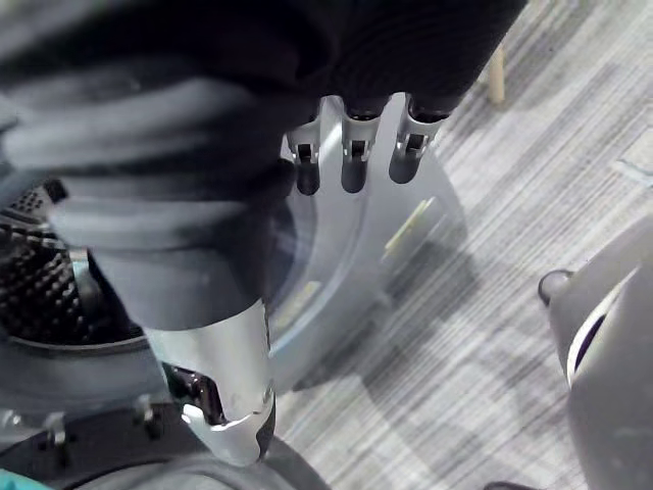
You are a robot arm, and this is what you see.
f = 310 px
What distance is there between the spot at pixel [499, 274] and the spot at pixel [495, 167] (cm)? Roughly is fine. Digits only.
20
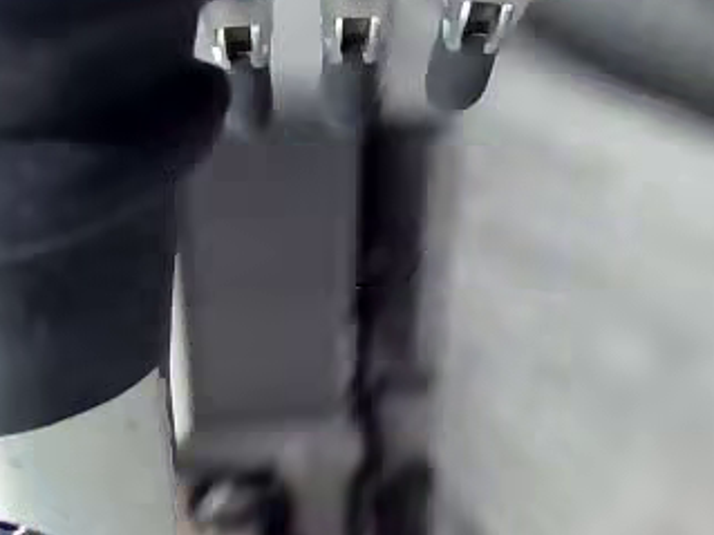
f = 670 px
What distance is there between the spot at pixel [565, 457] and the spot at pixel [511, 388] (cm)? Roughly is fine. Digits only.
14
